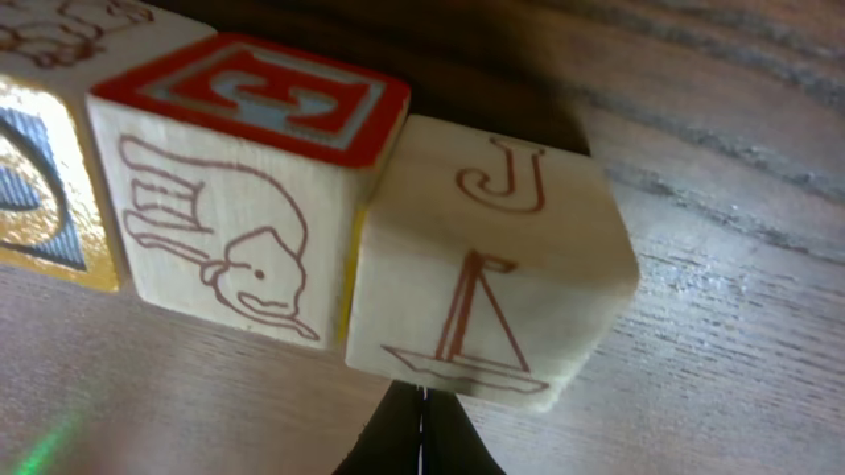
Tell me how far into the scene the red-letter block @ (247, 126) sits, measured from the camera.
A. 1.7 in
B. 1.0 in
A. 1.7 in
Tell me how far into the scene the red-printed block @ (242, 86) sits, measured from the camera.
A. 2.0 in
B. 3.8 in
A. 2.0 in
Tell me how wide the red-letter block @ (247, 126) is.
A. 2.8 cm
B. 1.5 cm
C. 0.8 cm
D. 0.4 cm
A. 2.8 cm
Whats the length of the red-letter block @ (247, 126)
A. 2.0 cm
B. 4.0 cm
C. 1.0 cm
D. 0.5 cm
B. 4.0 cm
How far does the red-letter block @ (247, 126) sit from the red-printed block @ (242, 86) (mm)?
10 mm.
